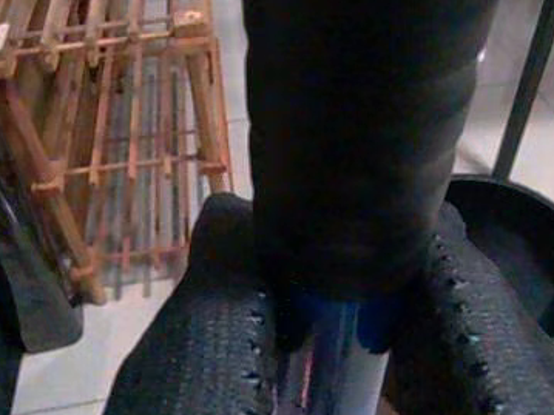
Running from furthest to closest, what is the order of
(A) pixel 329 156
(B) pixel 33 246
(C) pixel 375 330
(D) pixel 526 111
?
(D) pixel 526 111
(B) pixel 33 246
(C) pixel 375 330
(A) pixel 329 156

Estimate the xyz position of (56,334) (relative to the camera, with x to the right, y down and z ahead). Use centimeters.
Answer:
(-30.4, 17.4, 87.2)

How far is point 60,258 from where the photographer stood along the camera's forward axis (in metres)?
0.853

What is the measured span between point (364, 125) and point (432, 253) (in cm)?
2.8

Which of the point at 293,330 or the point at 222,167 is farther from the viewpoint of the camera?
the point at 222,167

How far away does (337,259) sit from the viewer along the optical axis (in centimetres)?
7.0

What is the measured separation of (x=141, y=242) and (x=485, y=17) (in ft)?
3.226

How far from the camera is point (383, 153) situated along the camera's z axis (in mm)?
60

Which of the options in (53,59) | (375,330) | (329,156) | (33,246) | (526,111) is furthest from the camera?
(526,111)

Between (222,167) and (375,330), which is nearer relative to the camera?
(375,330)

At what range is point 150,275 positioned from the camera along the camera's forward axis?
3.168ft

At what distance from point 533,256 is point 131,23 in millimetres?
542

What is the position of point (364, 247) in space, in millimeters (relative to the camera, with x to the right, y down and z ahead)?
(10, 4, 69)

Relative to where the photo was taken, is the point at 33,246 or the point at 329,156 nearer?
the point at 329,156

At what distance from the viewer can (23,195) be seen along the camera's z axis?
2.431 feet

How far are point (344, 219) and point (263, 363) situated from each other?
0.017 m

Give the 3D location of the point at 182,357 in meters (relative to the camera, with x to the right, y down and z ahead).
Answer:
(-0.009, 0.015, 0.062)

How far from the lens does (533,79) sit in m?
0.893

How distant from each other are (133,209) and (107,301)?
18.2 cm

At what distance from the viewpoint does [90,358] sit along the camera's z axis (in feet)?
2.888

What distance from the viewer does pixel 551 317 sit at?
0.709 metres

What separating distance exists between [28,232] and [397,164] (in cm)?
75.7

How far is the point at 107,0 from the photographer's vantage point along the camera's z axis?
700 millimetres
